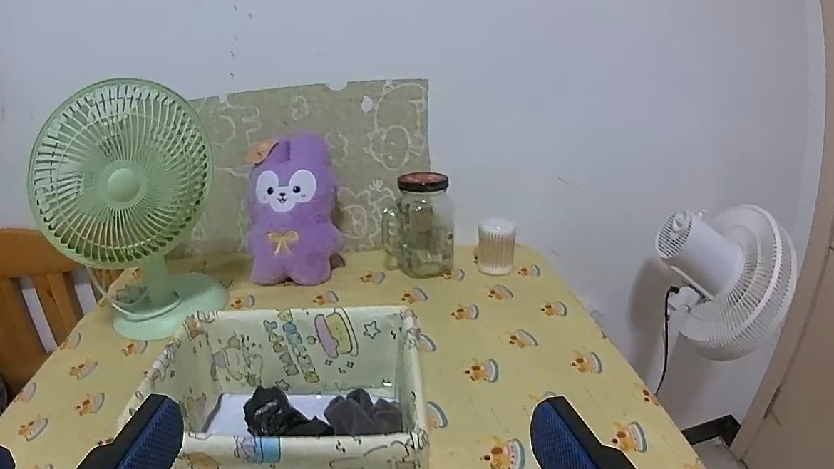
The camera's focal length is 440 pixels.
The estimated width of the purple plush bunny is 5 in.
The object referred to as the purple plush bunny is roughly 9 in long.
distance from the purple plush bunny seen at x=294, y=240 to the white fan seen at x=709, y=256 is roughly 26 in
